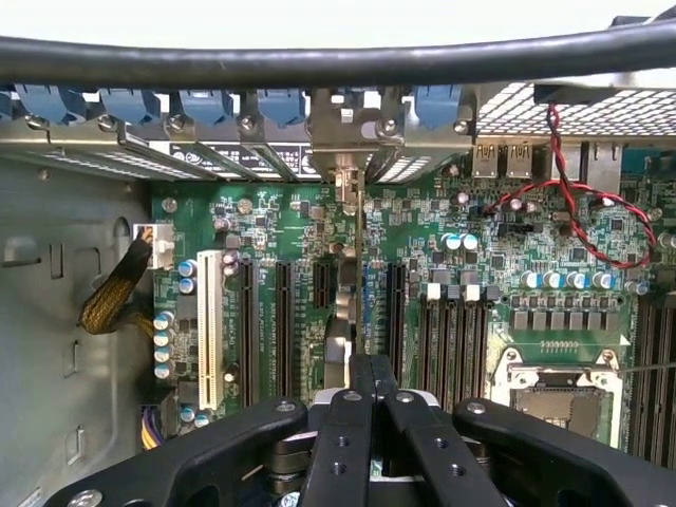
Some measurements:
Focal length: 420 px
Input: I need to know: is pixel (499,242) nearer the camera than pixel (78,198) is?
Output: No
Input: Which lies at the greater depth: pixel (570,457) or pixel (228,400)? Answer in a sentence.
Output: Of the pair pixel (570,457) and pixel (228,400), the one farther out is pixel (228,400).
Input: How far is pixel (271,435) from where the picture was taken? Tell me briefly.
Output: The image puts pixel (271,435) at a depth of 98 mm.
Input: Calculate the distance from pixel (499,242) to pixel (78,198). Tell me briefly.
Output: Going straight from pixel (499,242) to pixel (78,198) covers 209 mm.
